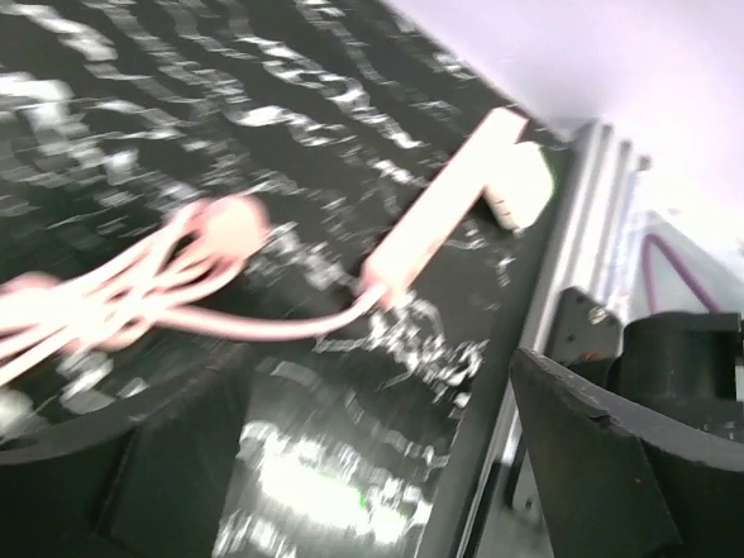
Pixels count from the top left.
<question>If I put my fingers on the right side of the white plug, from the camera's view, are they between the white plug and the pink power strip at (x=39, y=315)?</question>
<answer>no</answer>
<question>If a waterline drawn on the image rose steadily from its bottom edge, which of the white plug or the pink power strip would it reach first?</question>
<answer>the pink power strip</answer>
<question>Relative to the pink power strip, is steering to the right a move toward or away from it?</question>
<answer>away from</answer>
<question>If the pink power bar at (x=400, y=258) stays put and the white plug is nudged so they touch, which way is the white plug nudged, left or right, as the camera sees it?</question>
<answer>left</answer>
<question>If this photo were converted to a disparity image with closer points shown lighter, which would be darker, the white plug or the pink power strip?</question>
<answer>the white plug</answer>
<question>Cutting a taut straight cable from the camera to each object, which object, the white plug or the pink power strip, gets the shorter cable?</question>
<answer>the pink power strip</answer>
